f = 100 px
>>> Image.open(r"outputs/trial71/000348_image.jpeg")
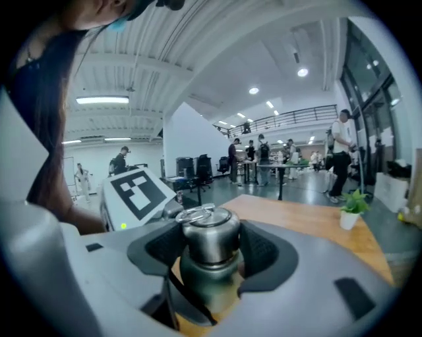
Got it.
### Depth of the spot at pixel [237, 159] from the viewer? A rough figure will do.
Looks like 3.4 m.

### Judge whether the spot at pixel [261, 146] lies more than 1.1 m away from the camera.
yes

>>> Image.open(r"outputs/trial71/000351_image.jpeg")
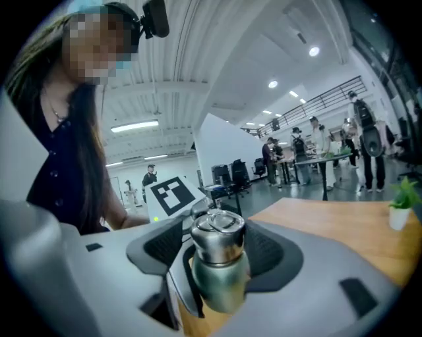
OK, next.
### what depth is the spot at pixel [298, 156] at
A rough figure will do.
That's 2.0 m.

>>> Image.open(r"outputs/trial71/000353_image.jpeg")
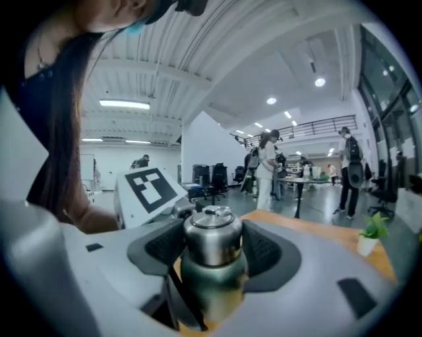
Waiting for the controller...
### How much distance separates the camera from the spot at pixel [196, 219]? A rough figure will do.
0.1 m from the camera.

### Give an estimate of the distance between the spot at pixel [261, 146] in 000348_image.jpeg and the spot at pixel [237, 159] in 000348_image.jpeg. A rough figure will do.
1.0 m

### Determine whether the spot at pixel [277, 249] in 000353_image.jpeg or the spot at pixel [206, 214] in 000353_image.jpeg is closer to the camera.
Should be the spot at pixel [277, 249] in 000353_image.jpeg.

